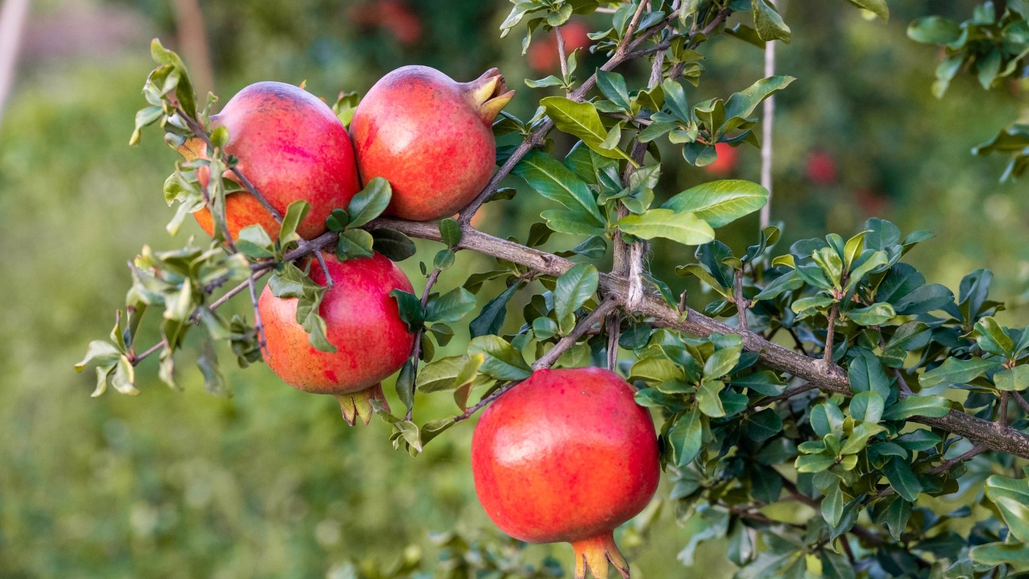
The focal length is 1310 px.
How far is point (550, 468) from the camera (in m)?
0.611
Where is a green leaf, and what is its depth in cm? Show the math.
Location: (720, 201)
Opposite edges: (662, 205), (768, 196)
Apparent size = √((768 - 662)² + (205 - 196)²) = 106 px
True size ≈ 5.2 cm
Depth = focal length × true size / apparent size = 1310 × 5.2 / 106 = 64.3 cm
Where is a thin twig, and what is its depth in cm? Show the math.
Location: (548, 356)
Opposite edges: (456, 421), (619, 302)
Apparent size = √((619 - 456)² + (421 - 302)²) = 202 px
True size ≈ 10.0 cm
Depth = focal length × true size / apparent size = 1310 × 10.0 / 202 = 64.9 cm
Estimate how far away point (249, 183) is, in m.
0.613
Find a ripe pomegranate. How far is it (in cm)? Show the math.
Location: (566, 462)
Opposite edges: (541, 370), (599, 578)
Apparent size = √((599 - 541)² + (578 - 370)²) = 216 px
True size ≈ 10.3 cm
Depth = focal length × true size / apparent size = 1310 × 10.3 / 216 = 62.5 cm
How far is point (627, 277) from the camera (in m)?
0.664
